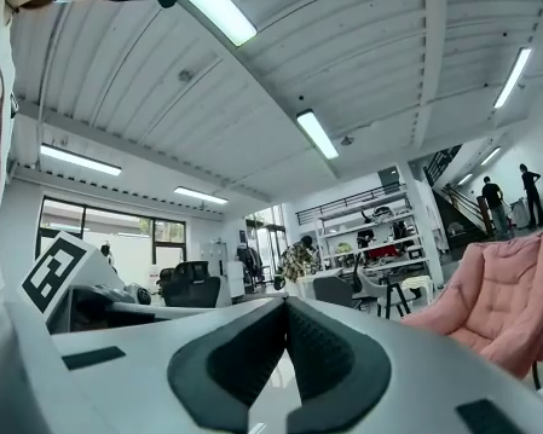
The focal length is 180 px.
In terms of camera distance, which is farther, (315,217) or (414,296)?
(315,217)

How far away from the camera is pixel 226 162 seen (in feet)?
10.40

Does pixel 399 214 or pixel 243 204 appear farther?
pixel 243 204

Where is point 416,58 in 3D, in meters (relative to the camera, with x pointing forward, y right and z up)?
(1.327, 1.678, 1.872)

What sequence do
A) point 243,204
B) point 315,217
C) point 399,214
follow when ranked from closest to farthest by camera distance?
point 399,214 < point 315,217 < point 243,204

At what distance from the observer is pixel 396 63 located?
1.45 metres

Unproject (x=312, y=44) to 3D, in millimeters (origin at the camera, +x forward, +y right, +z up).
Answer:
(1329, 368, 1679)

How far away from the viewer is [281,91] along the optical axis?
1885mm

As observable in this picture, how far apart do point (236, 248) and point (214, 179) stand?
2639 millimetres

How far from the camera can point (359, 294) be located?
2949 millimetres

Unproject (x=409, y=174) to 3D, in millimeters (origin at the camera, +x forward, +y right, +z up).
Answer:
(3120, 2831, 860)

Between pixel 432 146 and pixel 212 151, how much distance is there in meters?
4.42

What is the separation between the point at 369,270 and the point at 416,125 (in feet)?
9.34

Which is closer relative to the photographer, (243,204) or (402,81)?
(402,81)

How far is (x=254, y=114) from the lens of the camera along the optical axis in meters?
2.17

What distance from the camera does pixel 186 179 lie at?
3.44 metres

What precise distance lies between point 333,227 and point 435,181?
13.057ft

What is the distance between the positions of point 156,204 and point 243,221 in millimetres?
2457

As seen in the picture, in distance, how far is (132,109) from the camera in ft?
5.66

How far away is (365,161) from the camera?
12.247ft

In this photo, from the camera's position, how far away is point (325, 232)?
379.2 cm

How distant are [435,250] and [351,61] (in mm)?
3412

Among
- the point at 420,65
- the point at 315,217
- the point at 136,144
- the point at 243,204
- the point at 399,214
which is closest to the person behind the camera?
the point at 420,65
